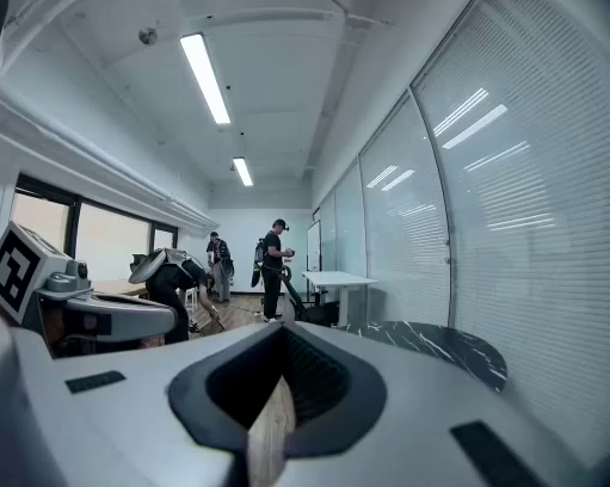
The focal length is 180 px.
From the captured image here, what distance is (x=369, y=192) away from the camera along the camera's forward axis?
6.200 ft

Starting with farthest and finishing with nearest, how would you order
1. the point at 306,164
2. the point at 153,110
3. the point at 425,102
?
the point at 306,164 → the point at 153,110 → the point at 425,102

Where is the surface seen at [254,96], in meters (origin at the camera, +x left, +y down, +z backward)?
(0.677, -2.147, -2.094)

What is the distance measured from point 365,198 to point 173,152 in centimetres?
354.7

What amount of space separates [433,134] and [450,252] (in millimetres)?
738

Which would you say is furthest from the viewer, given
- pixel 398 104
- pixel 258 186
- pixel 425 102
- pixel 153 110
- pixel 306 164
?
pixel 258 186

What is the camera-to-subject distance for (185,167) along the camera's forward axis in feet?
10.580

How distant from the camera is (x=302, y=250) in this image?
15.424 feet

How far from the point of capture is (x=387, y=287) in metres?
1.581

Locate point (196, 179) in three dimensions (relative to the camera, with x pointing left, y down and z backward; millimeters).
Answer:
(2614, -1554, -3749)

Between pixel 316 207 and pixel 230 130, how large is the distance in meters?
2.563

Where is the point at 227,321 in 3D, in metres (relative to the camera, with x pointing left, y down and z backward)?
(1.215, 1.273, -2.611)

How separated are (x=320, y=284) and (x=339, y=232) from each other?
1.437 m

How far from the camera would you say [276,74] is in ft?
5.837

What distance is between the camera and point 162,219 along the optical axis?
2.831 metres

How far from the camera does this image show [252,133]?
2925 mm

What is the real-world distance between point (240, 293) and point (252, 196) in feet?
8.712

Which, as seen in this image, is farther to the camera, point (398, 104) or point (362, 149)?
point (362, 149)

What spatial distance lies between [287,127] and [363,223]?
2231 mm

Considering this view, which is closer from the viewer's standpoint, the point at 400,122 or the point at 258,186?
the point at 400,122

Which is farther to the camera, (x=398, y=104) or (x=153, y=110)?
(x=153, y=110)

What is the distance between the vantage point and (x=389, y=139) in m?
1.430

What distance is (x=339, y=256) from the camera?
2883mm
